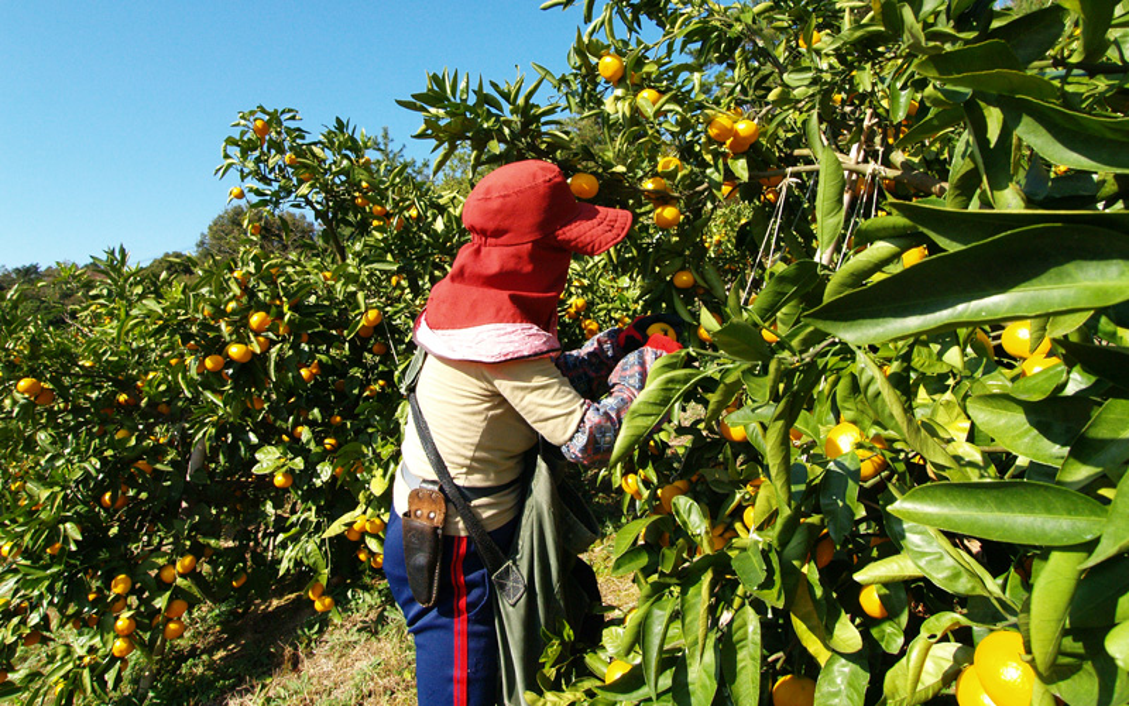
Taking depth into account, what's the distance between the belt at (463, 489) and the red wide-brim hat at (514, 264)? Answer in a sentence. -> The estimated distance from the red wide-brim hat at (514, 264) to the belt at (463, 489) is 0.4 m.
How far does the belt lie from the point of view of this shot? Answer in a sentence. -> The picture puts the belt at a depth of 1.4 m.
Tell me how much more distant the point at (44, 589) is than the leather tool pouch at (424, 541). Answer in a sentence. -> With the leather tool pouch at (424, 541) set to zero depth, the point at (44, 589) sits at 0.6 m.
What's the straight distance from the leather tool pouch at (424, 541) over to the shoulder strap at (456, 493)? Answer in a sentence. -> The estimated distance from the shoulder strap at (456, 493) to the leather tool pouch at (424, 541) is 0.1 m.
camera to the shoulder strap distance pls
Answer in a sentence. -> In this image, the depth of the shoulder strap is roughly 1.4 m.
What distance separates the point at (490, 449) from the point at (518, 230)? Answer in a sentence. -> A string stretched from the point at (490, 449) to the point at (518, 230) would measure 0.4 m.
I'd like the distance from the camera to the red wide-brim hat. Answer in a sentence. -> The picture puts the red wide-brim hat at a depth of 1.3 m.
